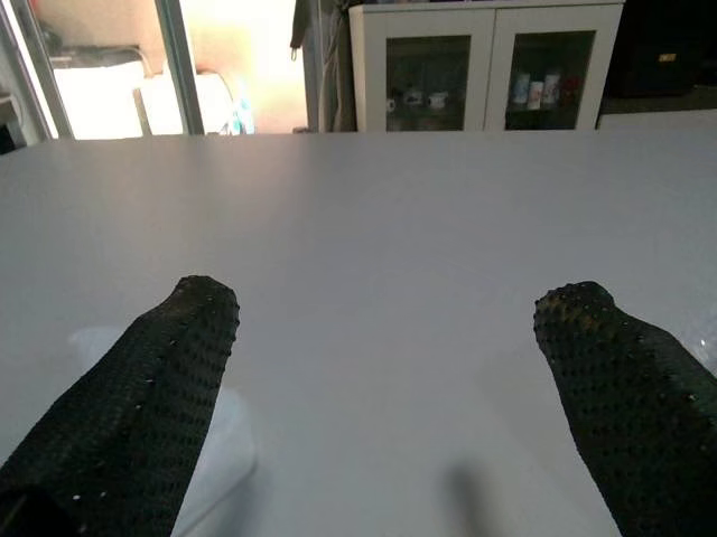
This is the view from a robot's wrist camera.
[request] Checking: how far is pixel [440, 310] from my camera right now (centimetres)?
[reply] 23.6 centimetres from the camera.
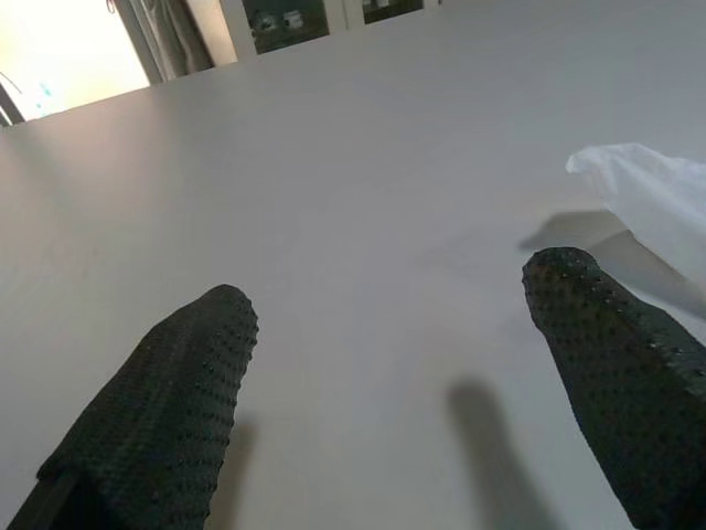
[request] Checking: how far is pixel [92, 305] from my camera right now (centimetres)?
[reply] 19.9 centimetres from the camera.
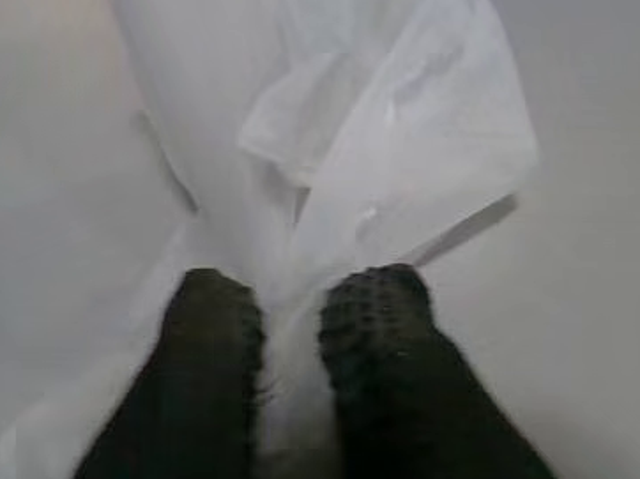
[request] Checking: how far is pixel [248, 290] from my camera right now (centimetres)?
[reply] 9.1 centimetres from the camera.
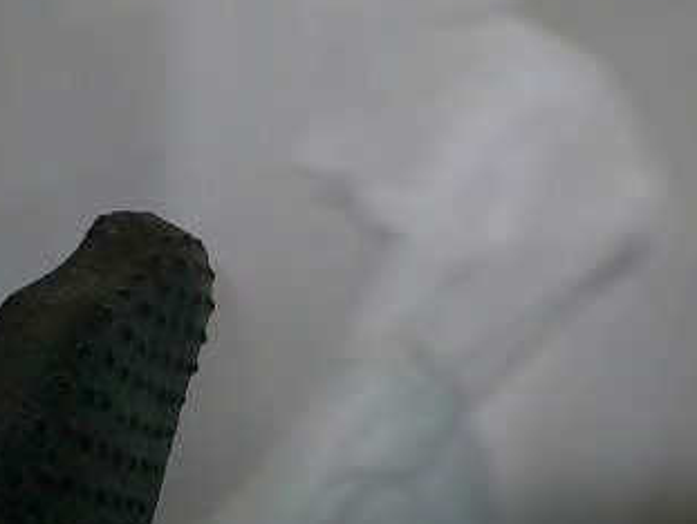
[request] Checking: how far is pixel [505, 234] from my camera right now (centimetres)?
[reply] 11.1 centimetres from the camera.
